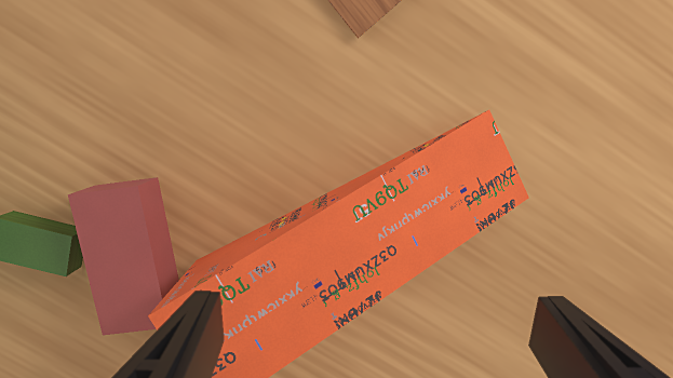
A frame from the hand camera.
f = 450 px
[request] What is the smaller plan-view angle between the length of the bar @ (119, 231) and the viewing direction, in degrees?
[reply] 5 deg.
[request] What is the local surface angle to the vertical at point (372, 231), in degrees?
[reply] 69 deg.
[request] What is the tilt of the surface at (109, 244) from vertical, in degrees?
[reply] 90 deg.
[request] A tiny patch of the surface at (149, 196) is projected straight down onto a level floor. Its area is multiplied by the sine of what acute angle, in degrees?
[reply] 0 deg.
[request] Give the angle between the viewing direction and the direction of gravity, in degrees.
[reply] 11 deg.
